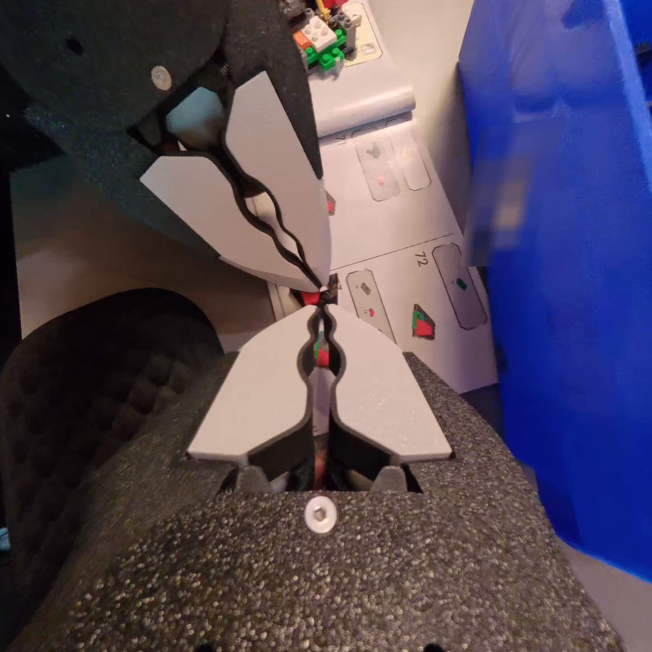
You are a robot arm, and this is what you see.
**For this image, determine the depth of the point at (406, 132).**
Roughly 18.8 centimetres.

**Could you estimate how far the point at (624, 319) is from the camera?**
Depth: 7.5 centimetres.

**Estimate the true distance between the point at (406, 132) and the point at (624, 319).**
That's roughly 17.5 centimetres.

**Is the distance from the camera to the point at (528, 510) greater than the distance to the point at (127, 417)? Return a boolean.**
false

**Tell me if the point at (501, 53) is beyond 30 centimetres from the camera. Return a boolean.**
false

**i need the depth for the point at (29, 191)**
19.7 centimetres or so.

